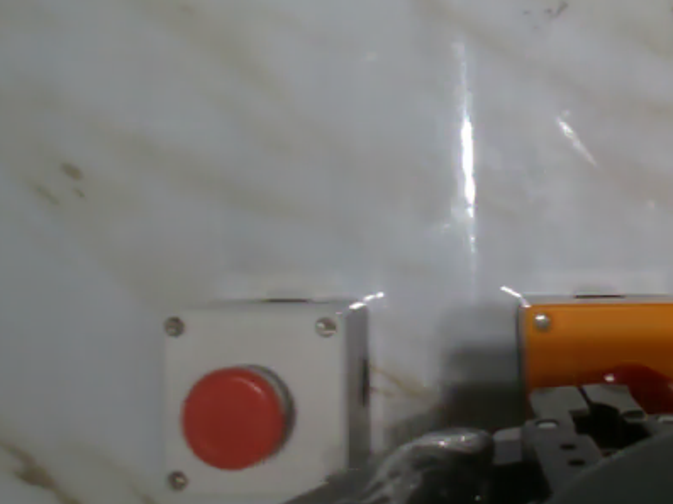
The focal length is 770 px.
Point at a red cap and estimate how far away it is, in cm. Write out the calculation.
Pixel: (236, 409)
Endpoints: (187, 441), (282, 393)
Apparent size = sqrt((282 - 187)**2 + (441 - 393)**2) = 106 px
True size ~ 3.6 cm
Distance from the camera = focal length * true size / apparent size = 770 * 3.6 / 106 = 26.2 cm
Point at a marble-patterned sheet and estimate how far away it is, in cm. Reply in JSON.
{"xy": [434, 119], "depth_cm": 36.1}
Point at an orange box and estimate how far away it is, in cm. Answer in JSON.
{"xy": [634, 341], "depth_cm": 29.3}
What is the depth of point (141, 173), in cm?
36.6
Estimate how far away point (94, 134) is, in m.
0.367
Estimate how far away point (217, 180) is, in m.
0.364
